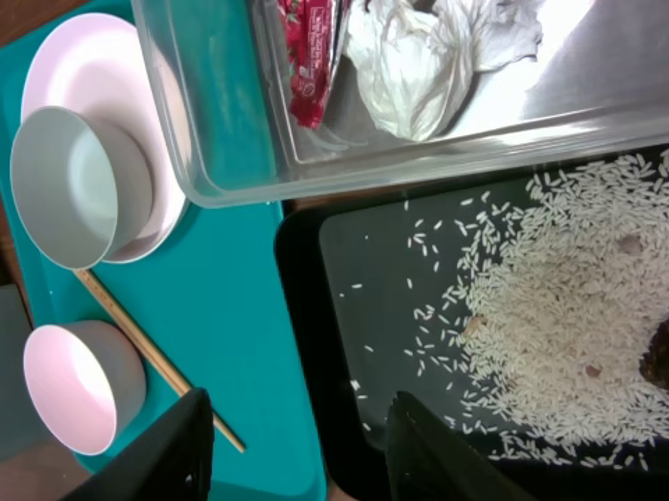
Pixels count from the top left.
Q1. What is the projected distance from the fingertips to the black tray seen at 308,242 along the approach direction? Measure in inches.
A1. 7.7 in

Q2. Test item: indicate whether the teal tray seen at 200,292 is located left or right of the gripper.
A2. left

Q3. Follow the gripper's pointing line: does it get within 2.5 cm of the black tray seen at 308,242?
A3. no

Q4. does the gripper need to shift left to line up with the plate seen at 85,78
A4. yes

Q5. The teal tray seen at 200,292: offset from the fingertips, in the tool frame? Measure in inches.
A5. left by 3.1 in, down by 4.3 in and forward by 9.3 in

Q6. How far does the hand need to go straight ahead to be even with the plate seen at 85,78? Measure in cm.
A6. 31.2 cm

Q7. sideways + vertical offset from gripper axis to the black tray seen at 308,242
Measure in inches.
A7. right by 0.2 in and down by 1.8 in

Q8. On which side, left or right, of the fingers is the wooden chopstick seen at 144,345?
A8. left

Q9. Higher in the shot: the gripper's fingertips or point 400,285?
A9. point 400,285

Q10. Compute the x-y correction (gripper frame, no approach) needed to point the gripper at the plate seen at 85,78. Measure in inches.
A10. left by 6.8 in and up by 1.8 in

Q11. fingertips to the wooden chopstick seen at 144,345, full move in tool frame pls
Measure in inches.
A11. left by 5.3 in, down by 6.6 in and forward by 9.7 in

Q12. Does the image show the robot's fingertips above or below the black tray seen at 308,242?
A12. below

